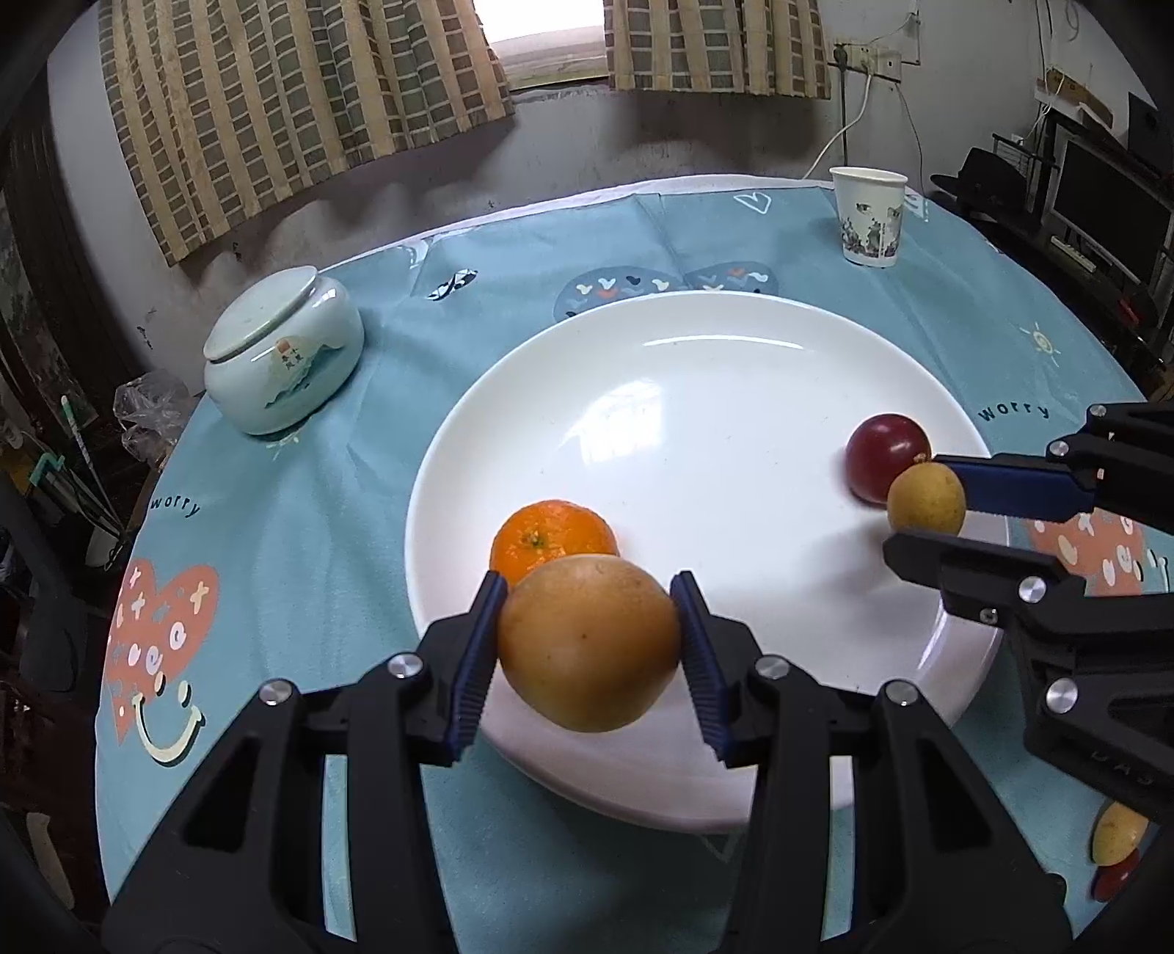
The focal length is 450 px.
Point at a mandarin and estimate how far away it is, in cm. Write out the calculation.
Position in the image: (555, 540)
Edge pixels: (489, 555), (603, 520)
Size in pixels = sqrt((603 - 489)^2 + (555 - 520)^2) = 119 px
True size: about 4.0 cm
Depth = focal length * true size / size in pixels = 450 * 4.0 / 119 = 15.1 cm
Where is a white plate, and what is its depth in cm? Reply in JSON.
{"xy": [698, 382], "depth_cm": 23.0}
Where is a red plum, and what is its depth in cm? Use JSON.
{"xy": [885, 453], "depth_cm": 15.0}
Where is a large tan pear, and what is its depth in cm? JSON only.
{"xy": [589, 652], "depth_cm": 8.9}
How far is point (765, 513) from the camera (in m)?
0.18
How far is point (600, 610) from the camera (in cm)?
9.4
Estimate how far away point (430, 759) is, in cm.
6.2
